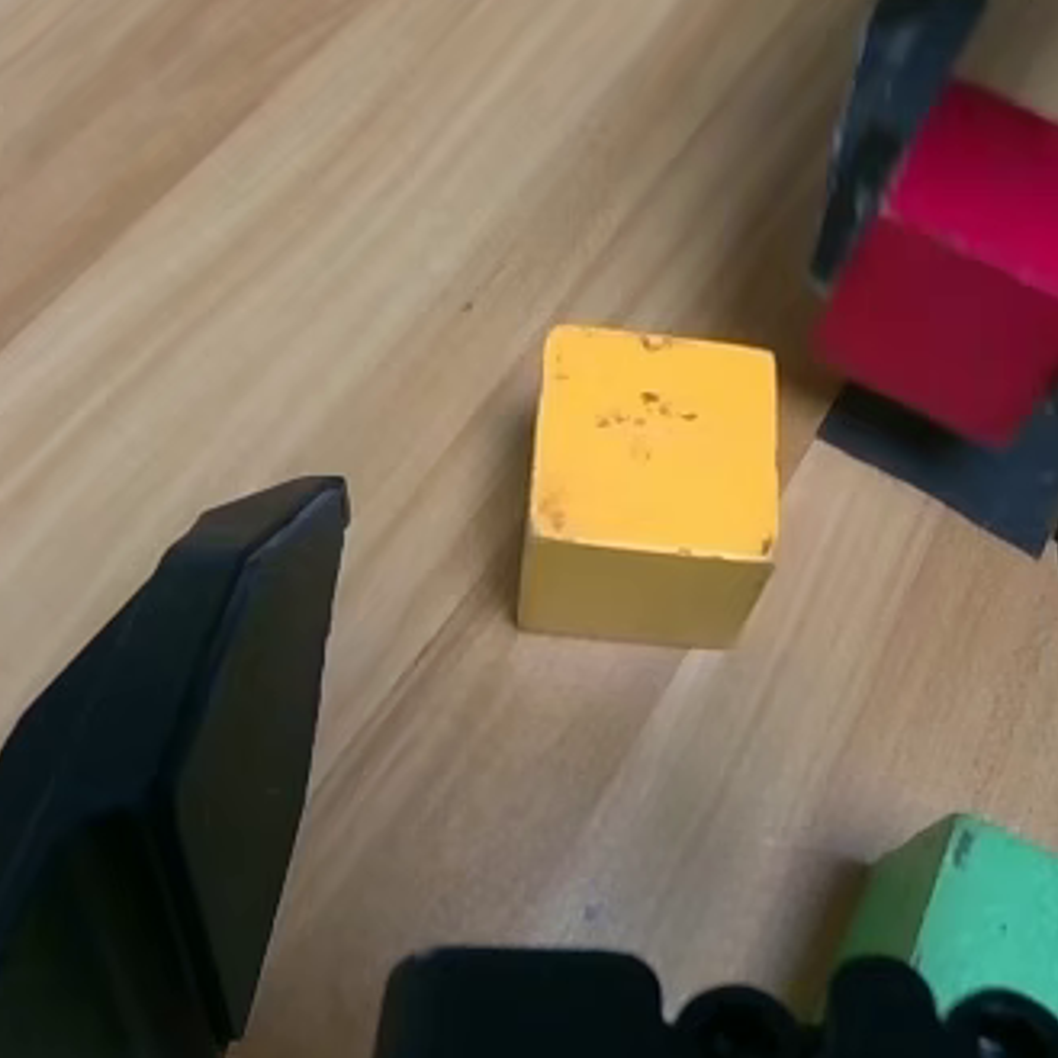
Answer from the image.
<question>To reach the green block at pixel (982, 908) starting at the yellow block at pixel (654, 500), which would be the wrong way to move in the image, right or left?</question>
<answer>Left.</answer>
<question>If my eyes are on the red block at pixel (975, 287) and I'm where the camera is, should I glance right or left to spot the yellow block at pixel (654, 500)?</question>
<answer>Left.</answer>
